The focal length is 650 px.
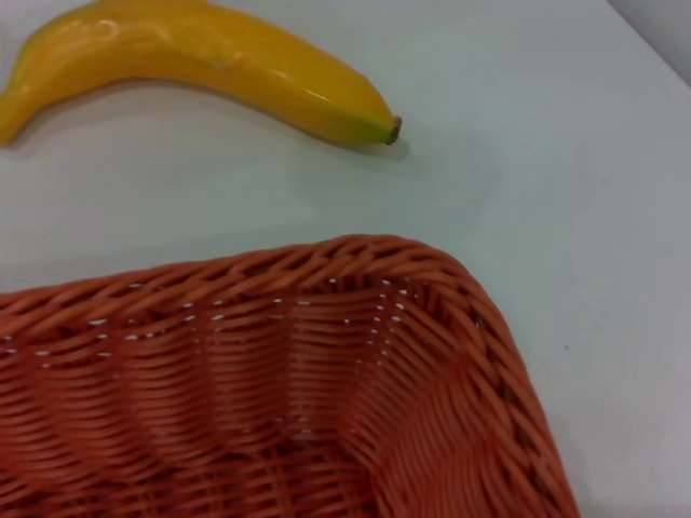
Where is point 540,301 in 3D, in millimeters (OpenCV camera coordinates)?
(81, 18, 285)

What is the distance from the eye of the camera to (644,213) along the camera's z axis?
314mm

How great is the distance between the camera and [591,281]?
0.292 metres

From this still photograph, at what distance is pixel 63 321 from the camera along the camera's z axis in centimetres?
17.3

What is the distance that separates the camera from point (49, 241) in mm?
278

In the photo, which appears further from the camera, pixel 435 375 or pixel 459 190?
pixel 459 190

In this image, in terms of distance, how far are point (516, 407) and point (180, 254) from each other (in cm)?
16.6

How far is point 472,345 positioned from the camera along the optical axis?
0.178 metres

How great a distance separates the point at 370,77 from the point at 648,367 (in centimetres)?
19.3

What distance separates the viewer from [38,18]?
0.342m

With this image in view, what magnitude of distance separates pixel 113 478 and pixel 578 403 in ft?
0.575

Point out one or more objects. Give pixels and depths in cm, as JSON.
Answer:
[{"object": "orange basket", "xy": [324, 409], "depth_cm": 22.6}, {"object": "banana", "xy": [206, 59], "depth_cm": 29.9}, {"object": "tabletop", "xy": [519, 174], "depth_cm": 31.9}]

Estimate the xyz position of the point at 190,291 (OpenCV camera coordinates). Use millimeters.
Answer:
(-44, 8, 179)

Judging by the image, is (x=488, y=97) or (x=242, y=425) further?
(x=488, y=97)

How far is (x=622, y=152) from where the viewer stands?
332 millimetres

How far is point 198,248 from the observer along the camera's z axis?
282 millimetres

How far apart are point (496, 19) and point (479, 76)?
0.151 ft
